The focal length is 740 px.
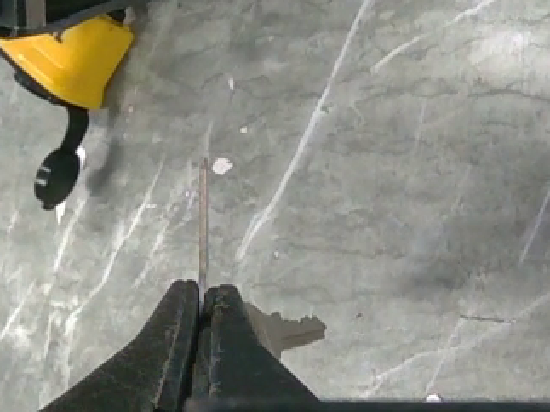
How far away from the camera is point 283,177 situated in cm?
24.2

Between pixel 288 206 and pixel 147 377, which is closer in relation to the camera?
pixel 147 377

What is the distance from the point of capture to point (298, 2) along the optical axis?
0.793ft

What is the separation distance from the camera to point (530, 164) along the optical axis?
19.7 cm

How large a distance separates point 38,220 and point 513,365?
0.205 metres

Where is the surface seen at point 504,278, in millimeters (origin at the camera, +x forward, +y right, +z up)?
(200, 61, -19)

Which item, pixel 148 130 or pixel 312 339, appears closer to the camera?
pixel 312 339

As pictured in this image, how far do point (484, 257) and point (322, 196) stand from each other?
5.4cm

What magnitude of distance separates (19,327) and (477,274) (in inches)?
8.08

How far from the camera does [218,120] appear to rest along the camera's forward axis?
259 mm

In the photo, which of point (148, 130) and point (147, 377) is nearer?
point (147, 377)

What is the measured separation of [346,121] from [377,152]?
14 mm

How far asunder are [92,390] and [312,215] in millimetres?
151

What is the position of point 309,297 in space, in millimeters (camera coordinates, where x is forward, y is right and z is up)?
(234, 10, -29)

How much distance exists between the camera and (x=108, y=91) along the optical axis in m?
0.292

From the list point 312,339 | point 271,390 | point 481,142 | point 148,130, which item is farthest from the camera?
point 148,130

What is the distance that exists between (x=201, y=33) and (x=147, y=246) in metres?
0.081

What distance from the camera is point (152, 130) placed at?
0.909 ft

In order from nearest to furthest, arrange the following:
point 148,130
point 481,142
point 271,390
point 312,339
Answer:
point 271,390
point 481,142
point 312,339
point 148,130

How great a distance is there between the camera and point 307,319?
0.234 metres

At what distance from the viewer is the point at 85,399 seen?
85mm

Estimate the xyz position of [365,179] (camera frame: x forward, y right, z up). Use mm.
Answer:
(225, 27, 8)

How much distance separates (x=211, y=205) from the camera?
25.9 centimetres
